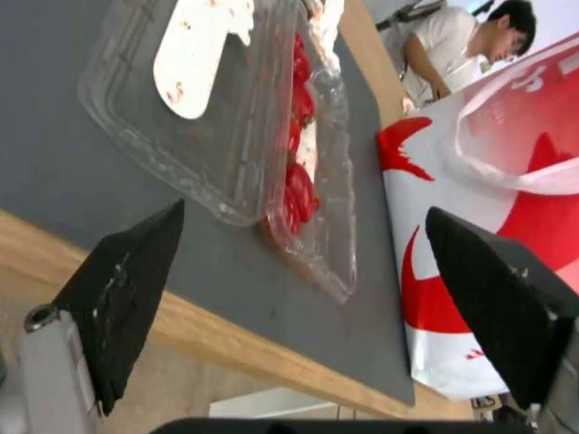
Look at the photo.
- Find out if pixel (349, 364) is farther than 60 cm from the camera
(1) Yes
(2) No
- (2) No
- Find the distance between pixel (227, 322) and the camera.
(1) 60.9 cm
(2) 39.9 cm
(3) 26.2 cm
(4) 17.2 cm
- (4) 17.2 cm
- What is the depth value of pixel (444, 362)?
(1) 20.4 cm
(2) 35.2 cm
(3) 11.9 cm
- (2) 35.2 cm
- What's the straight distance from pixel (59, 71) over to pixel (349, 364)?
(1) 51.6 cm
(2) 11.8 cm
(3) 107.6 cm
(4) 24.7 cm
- (4) 24.7 cm
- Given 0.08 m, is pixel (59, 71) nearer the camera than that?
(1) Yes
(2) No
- (2) No
